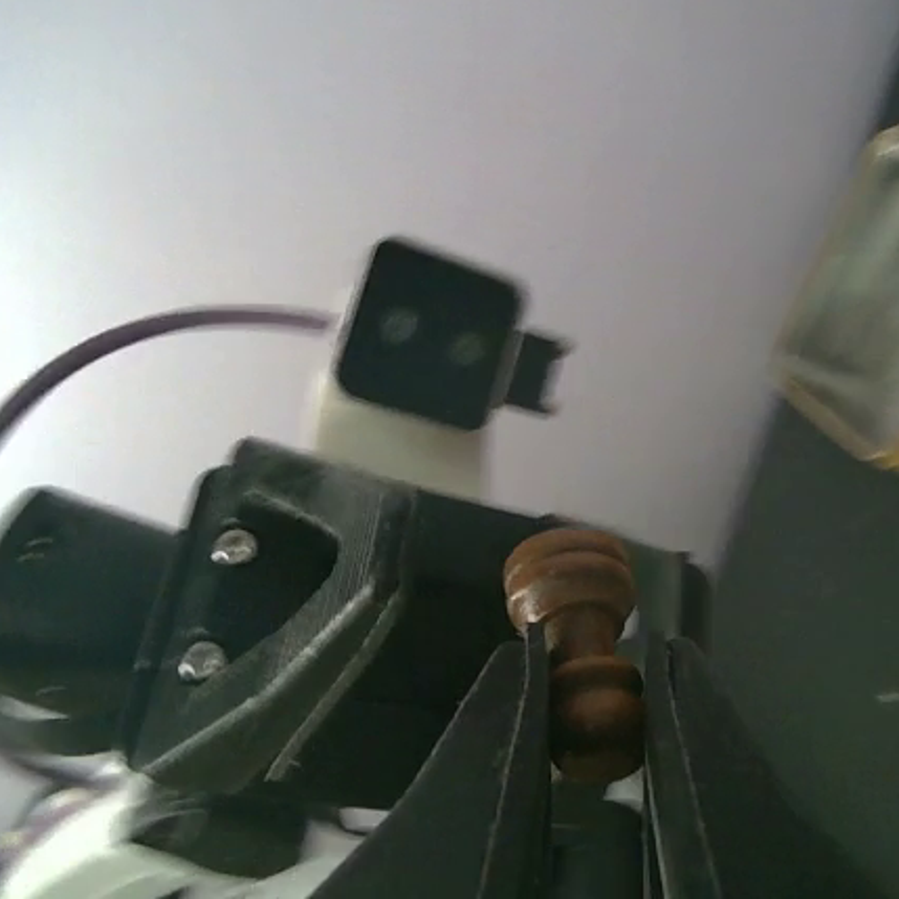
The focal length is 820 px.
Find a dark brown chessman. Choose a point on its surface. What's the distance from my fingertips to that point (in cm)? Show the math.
Where the fingertips would meet: pixel (595, 684), depth: about 9.6 cm
Dark brown chessman: pixel (568, 575), depth: about 10.0 cm
Ahead = object depth - fingertip depth = 10.0 - 9.6 = 0.4 cm
Right of the fingertips: about -0.3 cm
Down from the fingertips: about -1.2 cm
Straight-line distance = sqrt(ahead^2 + right^2 + down^2) = sqrt(0.4^2 + (-0.3)^2 + (-1.2)^2) = 1.3 cm
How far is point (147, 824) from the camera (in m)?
0.293
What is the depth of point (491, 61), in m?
0.690
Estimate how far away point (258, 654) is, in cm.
13.2
